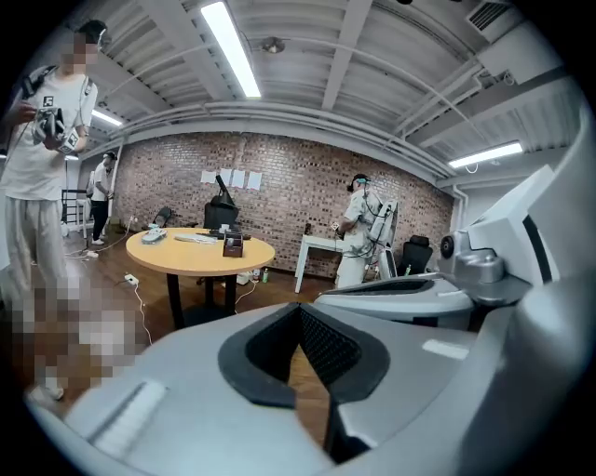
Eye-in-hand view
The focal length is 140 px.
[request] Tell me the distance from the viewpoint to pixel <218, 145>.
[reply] Approx. 83.2 in
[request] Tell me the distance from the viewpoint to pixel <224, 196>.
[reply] Approx. 45.5 in
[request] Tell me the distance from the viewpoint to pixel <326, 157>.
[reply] Approx. 87.1 in
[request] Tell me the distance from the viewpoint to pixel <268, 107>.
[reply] Approx. 64.5 in
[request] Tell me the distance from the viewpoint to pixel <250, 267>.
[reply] Approx. 25.2 in
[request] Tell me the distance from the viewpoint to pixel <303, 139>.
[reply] Approx. 85.1 in
